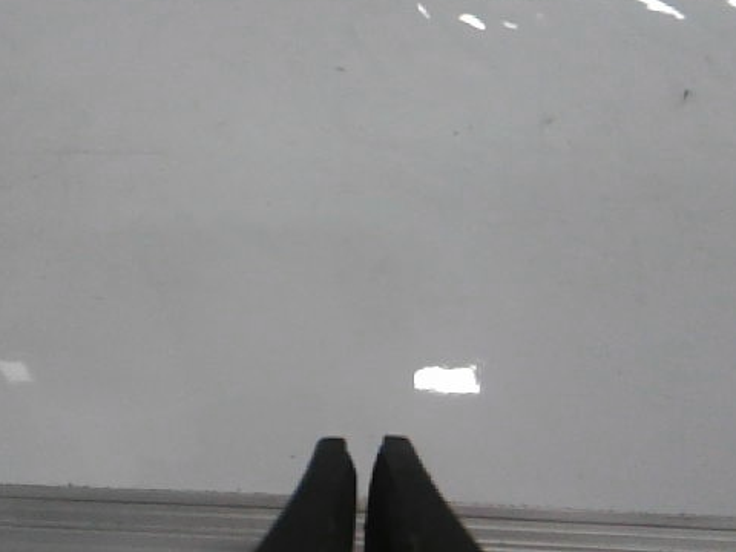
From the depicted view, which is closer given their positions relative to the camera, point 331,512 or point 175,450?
point 331,512

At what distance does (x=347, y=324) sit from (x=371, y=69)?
0.192 ft

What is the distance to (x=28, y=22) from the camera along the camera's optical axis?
0.18 metres

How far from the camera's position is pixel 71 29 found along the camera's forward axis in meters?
0.18

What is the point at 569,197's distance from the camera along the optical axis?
170 mm

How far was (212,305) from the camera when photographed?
0.17 metres

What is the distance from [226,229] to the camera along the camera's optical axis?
172 millimetres

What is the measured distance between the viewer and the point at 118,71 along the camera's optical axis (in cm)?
17.6

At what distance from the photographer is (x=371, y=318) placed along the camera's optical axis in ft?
0.56

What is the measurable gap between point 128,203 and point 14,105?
35 mm

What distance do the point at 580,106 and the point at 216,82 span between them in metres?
0.08

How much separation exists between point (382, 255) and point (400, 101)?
1.40 inches

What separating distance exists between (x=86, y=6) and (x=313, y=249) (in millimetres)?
78

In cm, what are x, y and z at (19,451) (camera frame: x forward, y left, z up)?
(16.9, 7.7, -3.9)

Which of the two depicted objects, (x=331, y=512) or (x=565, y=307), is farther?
(x=565, y=307)

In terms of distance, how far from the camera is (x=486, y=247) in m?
0.17

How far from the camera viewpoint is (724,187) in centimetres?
16.8

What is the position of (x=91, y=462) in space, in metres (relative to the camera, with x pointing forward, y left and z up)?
(0.168, 0.061, -0.041)

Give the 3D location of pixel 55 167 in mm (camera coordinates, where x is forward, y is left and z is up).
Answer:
(174, 72, 25)

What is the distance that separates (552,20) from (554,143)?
0.093 ft

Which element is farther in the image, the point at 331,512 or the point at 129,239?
the point at 129,239
